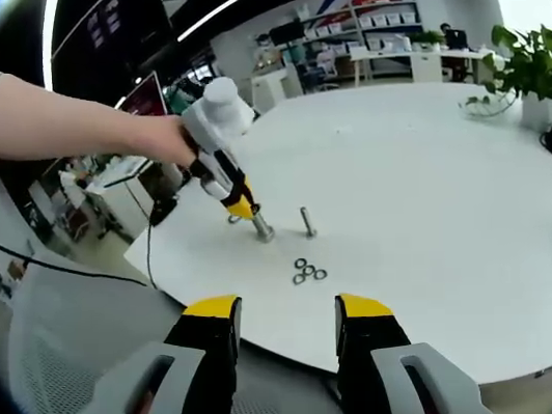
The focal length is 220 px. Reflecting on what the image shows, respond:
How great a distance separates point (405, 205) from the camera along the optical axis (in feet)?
1.068

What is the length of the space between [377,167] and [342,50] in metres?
5.036

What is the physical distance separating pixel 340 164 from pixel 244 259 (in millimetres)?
301

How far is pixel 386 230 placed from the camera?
30.6 centimetres

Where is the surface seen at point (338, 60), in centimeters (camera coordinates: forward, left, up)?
(394.4, -138.6, 324.0)

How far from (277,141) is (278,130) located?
0.381 feet

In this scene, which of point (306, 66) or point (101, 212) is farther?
point (306, 66)

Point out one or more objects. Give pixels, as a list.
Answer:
- potted plant [539,65]

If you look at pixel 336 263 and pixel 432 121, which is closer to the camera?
pixel 336 263

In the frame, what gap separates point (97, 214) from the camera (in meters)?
2.999

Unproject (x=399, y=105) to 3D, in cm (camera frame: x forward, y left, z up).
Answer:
(64.3, -45.0, 36.7)

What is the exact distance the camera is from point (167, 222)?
22.90 inches

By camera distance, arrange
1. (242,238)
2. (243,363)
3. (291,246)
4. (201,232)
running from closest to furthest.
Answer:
(243,363)
(291,246)
(242,238)
(201,232)

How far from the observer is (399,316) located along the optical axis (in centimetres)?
20.5

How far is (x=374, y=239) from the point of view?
305mm

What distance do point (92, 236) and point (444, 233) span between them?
4731 mm

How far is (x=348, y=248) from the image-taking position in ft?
1.021

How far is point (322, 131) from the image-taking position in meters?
0.669
